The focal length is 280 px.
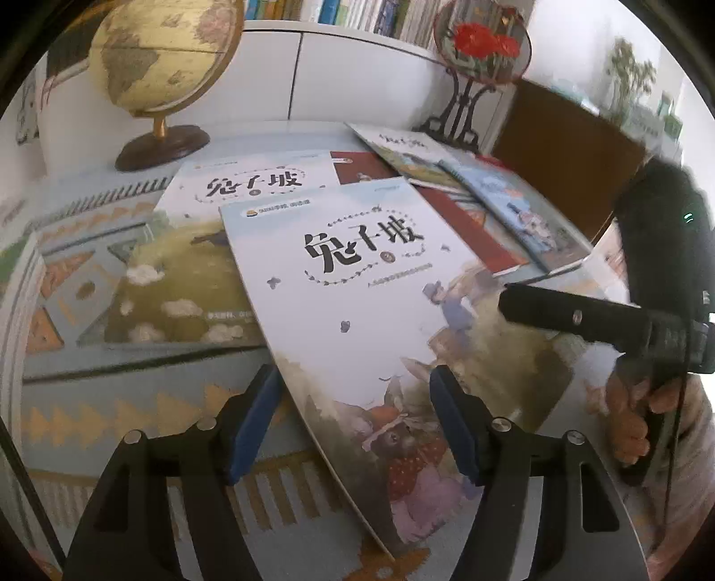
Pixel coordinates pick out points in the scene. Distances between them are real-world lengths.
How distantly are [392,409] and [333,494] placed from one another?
4.8 centimetres

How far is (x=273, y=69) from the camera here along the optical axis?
32.0cm

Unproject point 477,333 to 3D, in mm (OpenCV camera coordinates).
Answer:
(74, 21, 154)

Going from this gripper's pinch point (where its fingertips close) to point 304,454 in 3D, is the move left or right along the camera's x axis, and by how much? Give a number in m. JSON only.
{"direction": "left", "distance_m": 0.021}

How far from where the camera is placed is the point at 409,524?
8.6 cm

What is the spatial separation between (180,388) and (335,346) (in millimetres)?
82

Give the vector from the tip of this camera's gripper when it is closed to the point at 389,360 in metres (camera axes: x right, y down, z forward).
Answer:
(0.018, -0.003, 0.005)

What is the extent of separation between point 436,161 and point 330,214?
0.876ft

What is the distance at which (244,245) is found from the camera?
0.157 m

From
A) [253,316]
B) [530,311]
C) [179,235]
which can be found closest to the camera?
[530,311]

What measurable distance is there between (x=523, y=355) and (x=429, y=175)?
243 mm

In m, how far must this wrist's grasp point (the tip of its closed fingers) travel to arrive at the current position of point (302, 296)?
0.048

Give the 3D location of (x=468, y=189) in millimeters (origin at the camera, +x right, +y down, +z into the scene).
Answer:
(149, -142, 318)

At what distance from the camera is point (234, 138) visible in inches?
11.98

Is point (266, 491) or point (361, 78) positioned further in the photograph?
point (361, 78)

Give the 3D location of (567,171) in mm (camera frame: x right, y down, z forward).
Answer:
(453, -268, 407)

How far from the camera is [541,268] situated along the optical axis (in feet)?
0.813

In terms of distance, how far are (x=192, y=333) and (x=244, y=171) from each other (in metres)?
0.174

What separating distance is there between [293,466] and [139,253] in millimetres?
169

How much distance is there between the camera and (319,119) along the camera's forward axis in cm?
43.0

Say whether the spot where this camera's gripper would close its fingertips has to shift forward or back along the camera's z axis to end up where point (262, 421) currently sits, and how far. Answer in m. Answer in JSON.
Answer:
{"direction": "back", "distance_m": 0.045}

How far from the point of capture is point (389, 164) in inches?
12.09

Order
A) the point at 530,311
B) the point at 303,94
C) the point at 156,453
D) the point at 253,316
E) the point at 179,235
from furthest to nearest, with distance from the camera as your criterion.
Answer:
1. the point at 303,94
2. the point at 179,235
3. the point at 253,316
4. the point at 530,311
5. the point at 156,453

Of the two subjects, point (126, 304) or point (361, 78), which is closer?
point (126, 304)

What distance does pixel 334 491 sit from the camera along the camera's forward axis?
0.314 feet

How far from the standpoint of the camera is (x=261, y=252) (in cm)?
15.7

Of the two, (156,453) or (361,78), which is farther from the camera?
(361,78)
